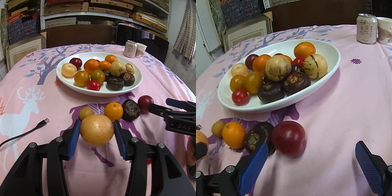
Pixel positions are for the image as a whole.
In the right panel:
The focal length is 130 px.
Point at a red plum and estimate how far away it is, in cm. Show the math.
Location: (288, 138)
Edge pixels: (281, 153), (297, 122)
Span in the image = √((297 - 281)² + (153 - 122)²) = 35 px
Actual span ≈ 3.7 cm
Distance from the camera = focal length · actual span / span in the image = 130 · 3.7 / 35 = 13.7 cm
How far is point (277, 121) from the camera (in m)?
0.18
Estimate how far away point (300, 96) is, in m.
0.16
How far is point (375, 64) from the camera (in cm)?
25.0
